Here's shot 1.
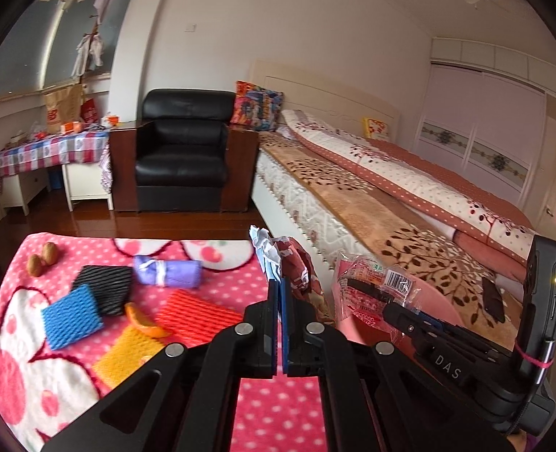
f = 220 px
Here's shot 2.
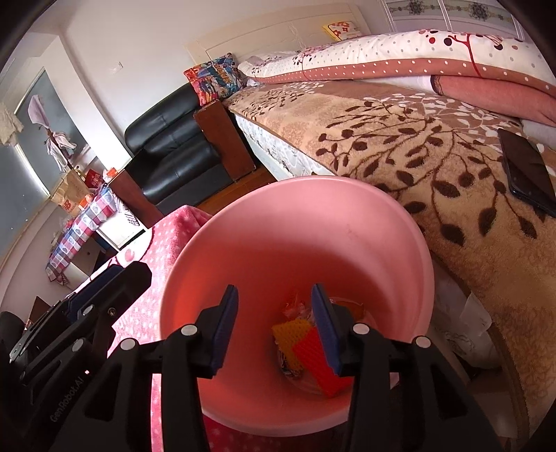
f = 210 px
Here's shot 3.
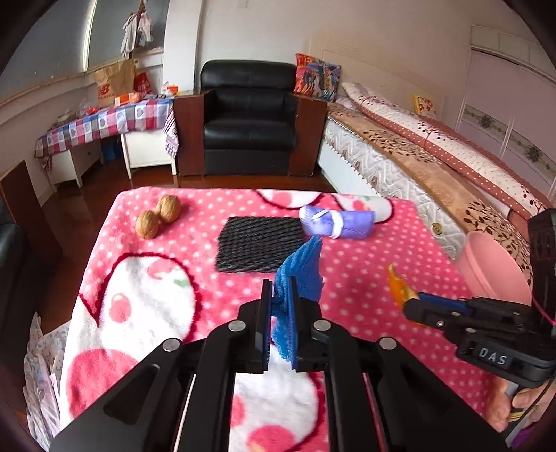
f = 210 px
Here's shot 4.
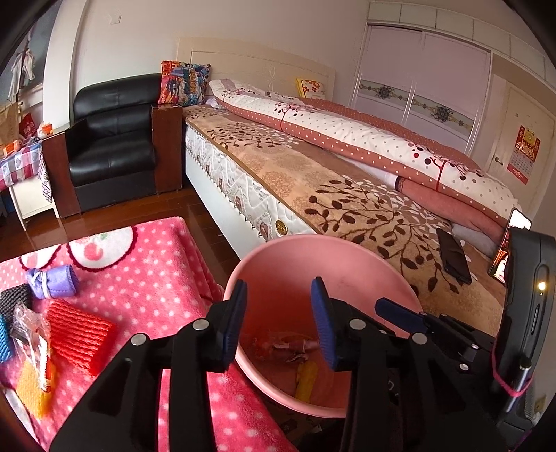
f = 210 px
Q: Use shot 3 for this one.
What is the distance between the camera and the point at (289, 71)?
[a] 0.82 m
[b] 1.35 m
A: [b] 1.35 m
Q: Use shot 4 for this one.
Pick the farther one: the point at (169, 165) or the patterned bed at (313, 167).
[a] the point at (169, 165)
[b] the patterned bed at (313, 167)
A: [a] the point at (169, 165)
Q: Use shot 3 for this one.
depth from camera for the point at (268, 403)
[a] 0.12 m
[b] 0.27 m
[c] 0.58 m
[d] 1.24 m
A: [a] 0.12 m
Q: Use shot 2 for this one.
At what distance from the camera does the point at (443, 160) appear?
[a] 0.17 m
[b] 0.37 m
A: [a] 0.17 m
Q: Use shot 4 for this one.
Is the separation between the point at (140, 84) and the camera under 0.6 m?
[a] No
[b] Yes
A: [a] No
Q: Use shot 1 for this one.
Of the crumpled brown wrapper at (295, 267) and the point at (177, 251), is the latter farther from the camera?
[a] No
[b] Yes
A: [b] Yes
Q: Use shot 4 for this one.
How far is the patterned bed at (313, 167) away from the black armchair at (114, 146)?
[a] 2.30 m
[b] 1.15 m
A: [b] 1.15 m
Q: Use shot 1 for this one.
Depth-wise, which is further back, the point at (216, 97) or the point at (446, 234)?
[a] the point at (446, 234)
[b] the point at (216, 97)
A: [b] the point at (216, 97)
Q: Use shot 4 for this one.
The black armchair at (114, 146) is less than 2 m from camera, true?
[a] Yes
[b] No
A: [a] Yes
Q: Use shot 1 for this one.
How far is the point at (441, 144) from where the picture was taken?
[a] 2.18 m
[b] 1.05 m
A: [a] 2.18 m
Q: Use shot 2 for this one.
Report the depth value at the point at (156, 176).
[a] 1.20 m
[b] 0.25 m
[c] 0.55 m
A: [a] 1.20 m
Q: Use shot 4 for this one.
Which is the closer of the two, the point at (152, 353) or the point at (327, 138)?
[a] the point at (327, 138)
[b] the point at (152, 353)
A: [b] the point at (152, 353)
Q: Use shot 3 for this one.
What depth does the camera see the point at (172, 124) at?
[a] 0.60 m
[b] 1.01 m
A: [b] 1.01 m
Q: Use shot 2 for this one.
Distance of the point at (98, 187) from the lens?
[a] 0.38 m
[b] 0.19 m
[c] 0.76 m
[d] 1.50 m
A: [d] 1.50 m
